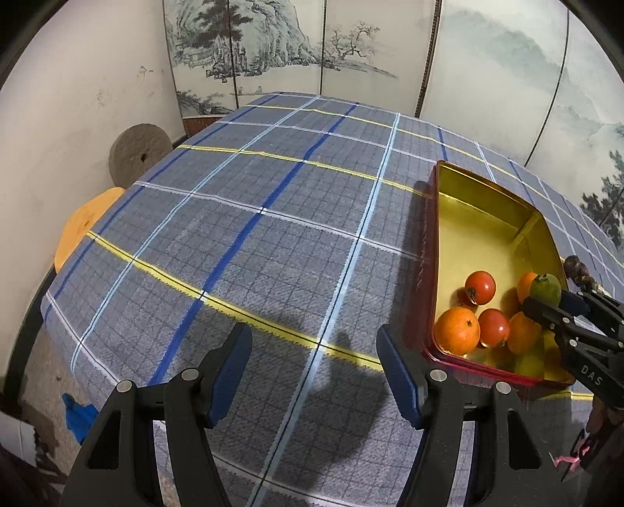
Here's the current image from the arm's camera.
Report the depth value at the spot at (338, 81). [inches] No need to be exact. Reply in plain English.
The range from the camera to the spot at (338, 81) is 32 inches.
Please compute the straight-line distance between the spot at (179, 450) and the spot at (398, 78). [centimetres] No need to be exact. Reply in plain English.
A straight line from the spot at (179, 450) to the spot at (398, 78) would be 101 centimetres long.
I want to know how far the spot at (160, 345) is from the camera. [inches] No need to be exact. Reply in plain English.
The distance between the lens and the spot at (160, 345) is 6 inches.
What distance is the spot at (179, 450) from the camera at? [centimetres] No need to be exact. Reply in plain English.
The z-distance from the camera to the spot at (179, 450) is 4 centimetres.
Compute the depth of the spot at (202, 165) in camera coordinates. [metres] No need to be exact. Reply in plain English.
The spot at (202, 165) has a depth from the camera of 0.30 metres.
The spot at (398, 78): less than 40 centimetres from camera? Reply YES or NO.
NO
